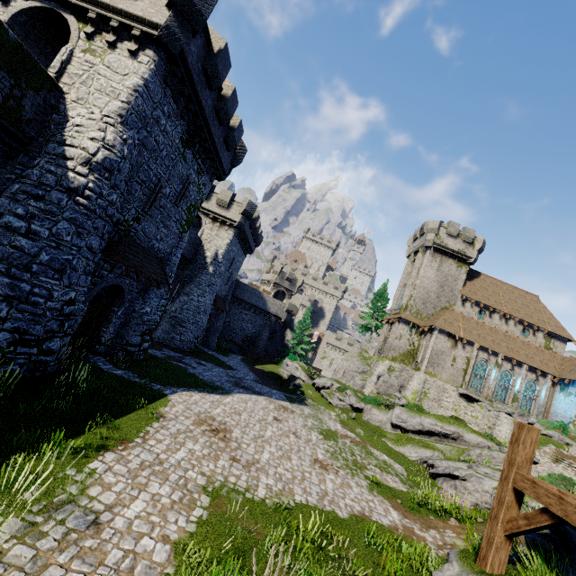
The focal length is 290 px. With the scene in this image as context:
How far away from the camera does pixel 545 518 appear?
547 cm

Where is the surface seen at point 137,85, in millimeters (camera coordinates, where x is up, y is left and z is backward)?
(8181, 6077, -11609)

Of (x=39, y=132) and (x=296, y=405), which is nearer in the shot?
(x=39, y=132)

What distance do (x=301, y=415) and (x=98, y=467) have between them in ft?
51.9

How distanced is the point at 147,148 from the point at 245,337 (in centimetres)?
3758

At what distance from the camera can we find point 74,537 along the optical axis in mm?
5156

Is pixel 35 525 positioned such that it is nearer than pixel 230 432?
Yes

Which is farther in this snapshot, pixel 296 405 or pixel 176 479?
pixel 296 405

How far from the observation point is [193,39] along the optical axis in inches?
492

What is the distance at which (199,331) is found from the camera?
1176 inches

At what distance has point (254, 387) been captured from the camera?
24016 millimetres

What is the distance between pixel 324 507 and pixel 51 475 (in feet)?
26.0

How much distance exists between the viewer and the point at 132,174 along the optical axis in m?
13.0

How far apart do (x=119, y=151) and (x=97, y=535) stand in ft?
39.0

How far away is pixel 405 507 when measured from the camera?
41.2 ft

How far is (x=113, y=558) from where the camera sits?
199 inches

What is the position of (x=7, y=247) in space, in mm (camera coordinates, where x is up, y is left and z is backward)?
(1321, 9248, -9500)

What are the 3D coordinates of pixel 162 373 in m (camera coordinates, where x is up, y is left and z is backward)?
(-5.31, 7.83, -17.97)

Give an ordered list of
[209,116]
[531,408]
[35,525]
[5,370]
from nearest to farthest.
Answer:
[35,525], [5,370], [209,116], [531,408]

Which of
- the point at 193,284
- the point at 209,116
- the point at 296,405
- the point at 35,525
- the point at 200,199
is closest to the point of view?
the point at 35,525

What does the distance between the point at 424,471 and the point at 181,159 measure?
2526 centimetres

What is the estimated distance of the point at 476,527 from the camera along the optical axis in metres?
11.7

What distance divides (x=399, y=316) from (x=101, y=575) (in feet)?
124
